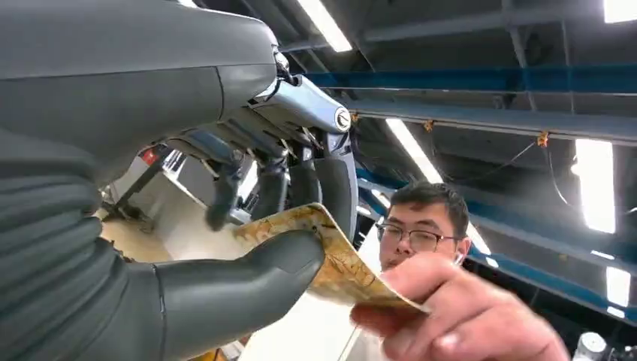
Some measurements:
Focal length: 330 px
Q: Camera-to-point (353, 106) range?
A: Approximately 3.24 m.
